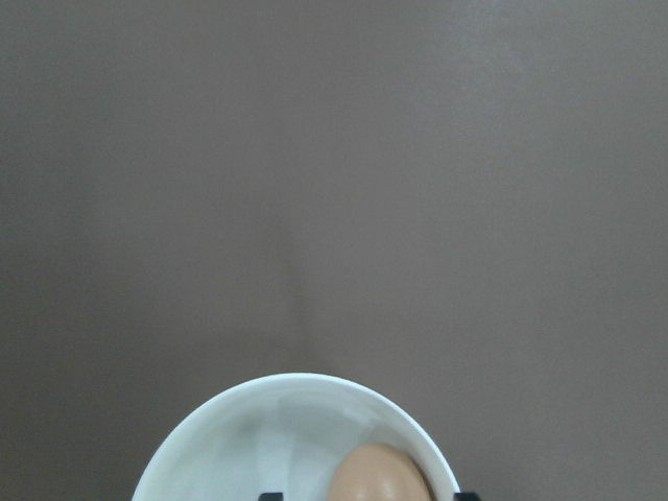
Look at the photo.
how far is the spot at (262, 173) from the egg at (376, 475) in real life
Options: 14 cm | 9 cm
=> 14 cm
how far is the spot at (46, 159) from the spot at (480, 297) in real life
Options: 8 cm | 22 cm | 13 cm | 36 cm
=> 22 cm
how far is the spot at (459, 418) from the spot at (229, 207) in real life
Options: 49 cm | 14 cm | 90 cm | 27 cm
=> 14 cm
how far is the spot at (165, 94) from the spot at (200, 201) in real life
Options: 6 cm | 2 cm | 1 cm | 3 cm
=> 6 cm
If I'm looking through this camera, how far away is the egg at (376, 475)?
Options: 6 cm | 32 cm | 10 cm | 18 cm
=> 18 cm
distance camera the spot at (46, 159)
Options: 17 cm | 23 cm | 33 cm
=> 23 cm
